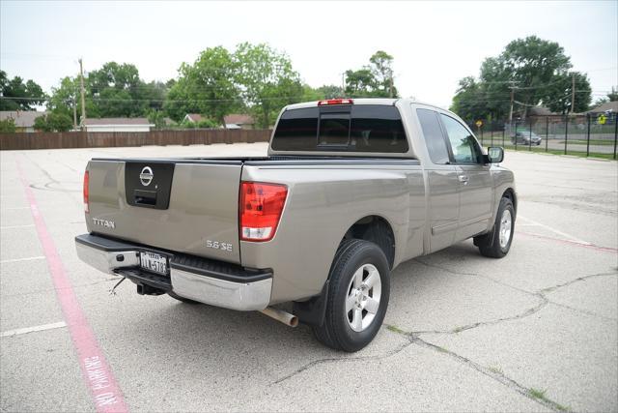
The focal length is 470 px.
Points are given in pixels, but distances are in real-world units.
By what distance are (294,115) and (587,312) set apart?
11.2 ft

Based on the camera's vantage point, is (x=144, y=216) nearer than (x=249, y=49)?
Yes

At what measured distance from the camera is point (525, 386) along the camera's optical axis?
2.98 meters

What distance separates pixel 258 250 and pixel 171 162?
890 millimetres

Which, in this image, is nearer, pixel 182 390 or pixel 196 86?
pixel 182 390

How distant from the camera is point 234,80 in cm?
7469

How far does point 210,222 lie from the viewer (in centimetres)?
283

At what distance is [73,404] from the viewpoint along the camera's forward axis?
9.08ft

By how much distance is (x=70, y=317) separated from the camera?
13.4 feet

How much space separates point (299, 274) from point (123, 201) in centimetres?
146

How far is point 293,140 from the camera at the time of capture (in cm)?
505

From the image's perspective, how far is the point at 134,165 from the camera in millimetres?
3271

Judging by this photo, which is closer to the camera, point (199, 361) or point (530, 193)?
point (199, 361)

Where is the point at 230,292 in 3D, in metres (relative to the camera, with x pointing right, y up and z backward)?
(-0.44, -0.48, -2.63)

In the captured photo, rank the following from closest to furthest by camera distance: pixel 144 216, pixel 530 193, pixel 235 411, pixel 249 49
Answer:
pixel 235 411 → pixel 144 216 → pixel 530 193 → pixel 249 49

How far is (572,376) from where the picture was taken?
123 inches

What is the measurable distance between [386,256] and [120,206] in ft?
7.03

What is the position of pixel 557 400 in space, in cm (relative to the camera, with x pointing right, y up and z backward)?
(151, -118, -283)

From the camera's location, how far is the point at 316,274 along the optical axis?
298cm

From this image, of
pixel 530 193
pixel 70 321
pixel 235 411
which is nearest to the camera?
pixel 235 411

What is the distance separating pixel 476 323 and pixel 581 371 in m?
0.89

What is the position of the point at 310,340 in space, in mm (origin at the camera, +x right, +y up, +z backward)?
(11, -1042, -3613)

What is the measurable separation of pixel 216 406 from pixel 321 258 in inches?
42.3
